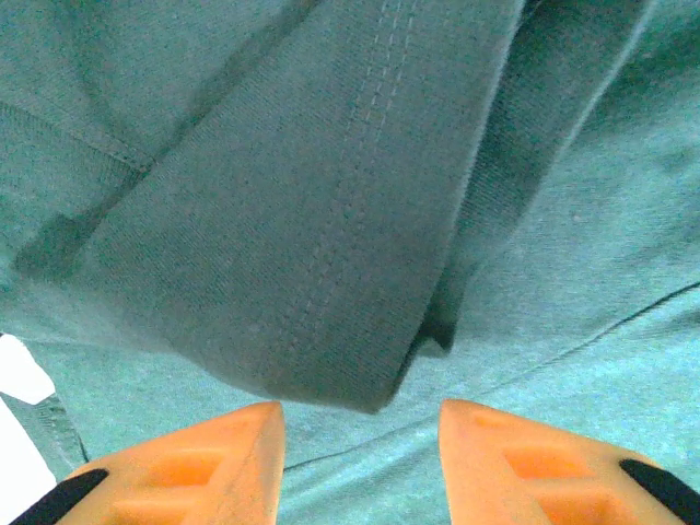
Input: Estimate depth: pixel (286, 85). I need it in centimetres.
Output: about 8.1 centimetres
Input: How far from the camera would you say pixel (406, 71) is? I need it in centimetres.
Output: about 7.3 centimetres
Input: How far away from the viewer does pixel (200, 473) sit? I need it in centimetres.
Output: about 7.2 centimetres
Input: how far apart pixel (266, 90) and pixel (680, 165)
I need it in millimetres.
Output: about 87 millimetres
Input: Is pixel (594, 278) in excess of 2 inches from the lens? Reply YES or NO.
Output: YES
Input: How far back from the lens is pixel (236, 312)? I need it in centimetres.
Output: about 8.7 centimetres
